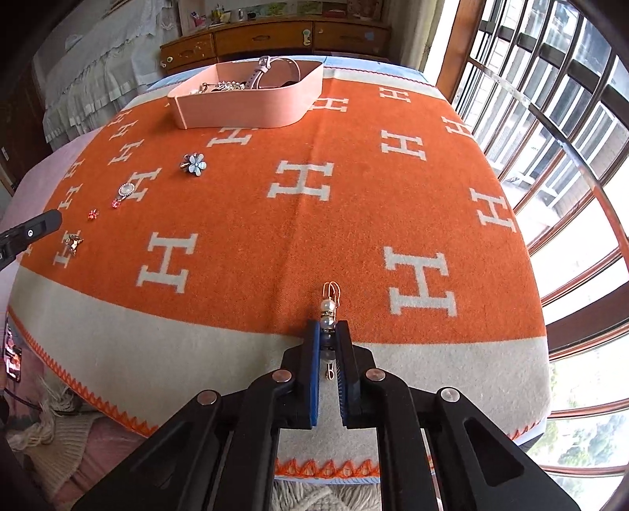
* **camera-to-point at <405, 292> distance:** 0.14m.
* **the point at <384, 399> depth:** 0.07m.
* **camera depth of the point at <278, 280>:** 0.14m.
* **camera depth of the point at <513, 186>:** 1.17m.
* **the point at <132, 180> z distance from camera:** 0.18m.
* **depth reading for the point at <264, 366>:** 0.12m.
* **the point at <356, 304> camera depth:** 0.14m.
